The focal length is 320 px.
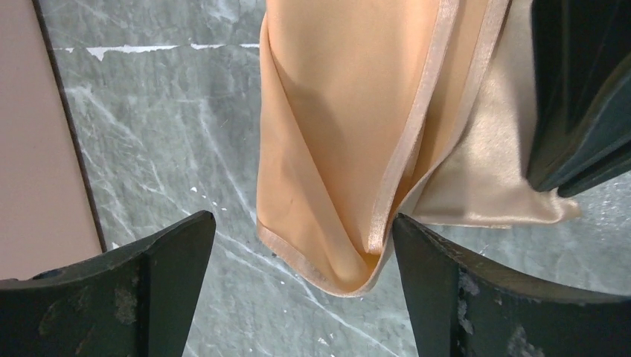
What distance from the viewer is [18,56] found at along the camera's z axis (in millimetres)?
253

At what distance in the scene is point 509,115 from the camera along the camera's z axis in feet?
0.469

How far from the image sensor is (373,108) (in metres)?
0.159

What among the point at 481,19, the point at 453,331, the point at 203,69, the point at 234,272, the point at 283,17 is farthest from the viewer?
the point at 234,272

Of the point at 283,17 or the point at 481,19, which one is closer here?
the point at 481,19

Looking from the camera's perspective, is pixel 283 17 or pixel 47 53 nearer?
pixel 283 17

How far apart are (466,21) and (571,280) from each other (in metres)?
0.128

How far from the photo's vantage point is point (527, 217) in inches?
5.86

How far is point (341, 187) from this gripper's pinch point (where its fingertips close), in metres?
0.030

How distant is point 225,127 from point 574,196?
0.639 ft

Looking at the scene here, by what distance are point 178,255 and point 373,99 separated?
0.112 m

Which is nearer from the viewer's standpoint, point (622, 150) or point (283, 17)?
point (622, 150)

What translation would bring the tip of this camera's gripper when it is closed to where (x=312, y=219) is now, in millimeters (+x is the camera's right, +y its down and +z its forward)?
(5, 2, 14)

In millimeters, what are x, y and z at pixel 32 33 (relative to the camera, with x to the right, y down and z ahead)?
(-234, -122, 263)

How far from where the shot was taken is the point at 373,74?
6.17 inches

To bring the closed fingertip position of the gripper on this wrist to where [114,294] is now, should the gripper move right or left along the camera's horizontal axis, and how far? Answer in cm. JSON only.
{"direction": "left", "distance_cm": 4.2}

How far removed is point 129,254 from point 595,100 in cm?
13.9

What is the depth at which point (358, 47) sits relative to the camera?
157mm

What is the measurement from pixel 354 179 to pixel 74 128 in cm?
27.6

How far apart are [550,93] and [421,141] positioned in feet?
0.171

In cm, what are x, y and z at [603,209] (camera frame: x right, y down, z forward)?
(12.4, 1.2, 13.7)

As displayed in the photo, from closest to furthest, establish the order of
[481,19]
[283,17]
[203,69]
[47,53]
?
1. [481,19]
2. [283,17]
3. [203,69]
4. [47,53]

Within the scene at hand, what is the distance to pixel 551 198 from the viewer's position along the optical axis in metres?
0.143

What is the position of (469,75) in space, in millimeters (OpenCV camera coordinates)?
(67, -46, 139)

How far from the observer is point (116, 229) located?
11.90 inches

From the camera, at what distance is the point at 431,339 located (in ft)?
0.325

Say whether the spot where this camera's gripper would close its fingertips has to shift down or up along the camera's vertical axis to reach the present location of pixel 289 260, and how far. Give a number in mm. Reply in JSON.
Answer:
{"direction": "down", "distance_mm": 24}
